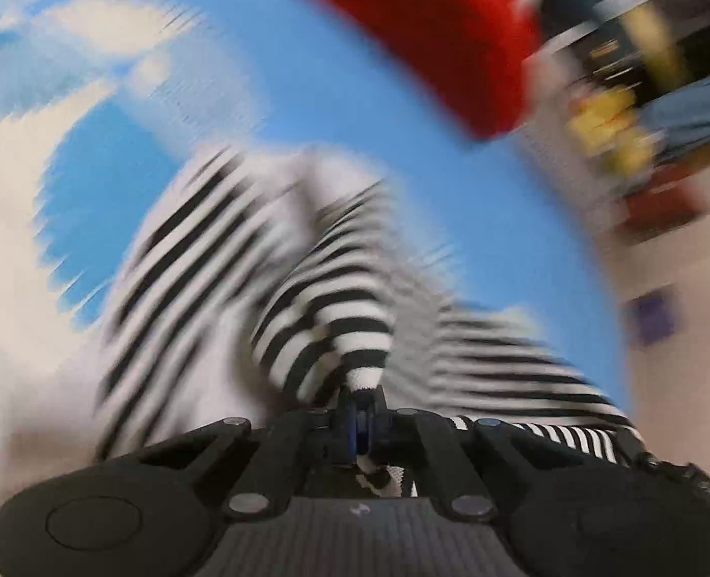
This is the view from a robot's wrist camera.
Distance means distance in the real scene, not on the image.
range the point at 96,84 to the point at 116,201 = 11.1 centimeters
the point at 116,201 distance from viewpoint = 20.2 centimeters
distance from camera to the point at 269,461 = 7.5 centimeters
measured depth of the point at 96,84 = 20.9 centimeters
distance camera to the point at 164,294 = 20.2 centimeters
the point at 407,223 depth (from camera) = 40.3 centimeters
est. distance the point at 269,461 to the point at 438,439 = 4.1 centimeters
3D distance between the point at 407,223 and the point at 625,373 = 96.1 centimeters
